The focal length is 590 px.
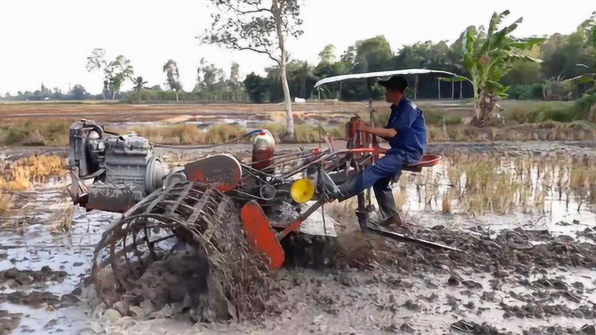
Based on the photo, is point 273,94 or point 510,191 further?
point 273,94

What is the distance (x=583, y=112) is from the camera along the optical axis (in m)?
25.3

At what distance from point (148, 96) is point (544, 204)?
205 feet

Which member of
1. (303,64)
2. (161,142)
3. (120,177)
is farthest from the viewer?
(303,64)

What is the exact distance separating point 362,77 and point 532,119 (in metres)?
22.5

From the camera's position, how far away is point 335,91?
27.1ft

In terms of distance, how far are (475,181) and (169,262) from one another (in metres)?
6.52

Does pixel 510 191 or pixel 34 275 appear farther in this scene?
pixel 510 191

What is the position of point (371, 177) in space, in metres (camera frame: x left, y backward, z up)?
(-0.74, -5.93, -0.11)

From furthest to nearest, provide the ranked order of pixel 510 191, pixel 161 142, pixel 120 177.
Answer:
pixel 161 142 > pixel 510 191 > pixel 120 177

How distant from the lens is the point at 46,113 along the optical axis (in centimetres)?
3906

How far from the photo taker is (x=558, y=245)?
6.94m

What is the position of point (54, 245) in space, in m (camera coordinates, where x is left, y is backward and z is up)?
(3.13, -7.59, -1.00)

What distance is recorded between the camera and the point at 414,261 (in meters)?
6.46

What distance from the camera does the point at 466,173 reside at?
37.8ft

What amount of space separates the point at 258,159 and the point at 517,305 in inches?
113

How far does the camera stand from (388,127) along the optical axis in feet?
20.1

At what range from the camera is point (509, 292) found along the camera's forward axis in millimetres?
5598

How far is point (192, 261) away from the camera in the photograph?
5988mm

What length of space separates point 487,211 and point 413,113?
3.77m

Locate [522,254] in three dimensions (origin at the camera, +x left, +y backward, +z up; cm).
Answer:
(-252, -664, -98)

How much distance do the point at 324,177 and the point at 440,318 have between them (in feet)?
5.74

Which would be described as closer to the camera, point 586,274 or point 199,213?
point 199,213
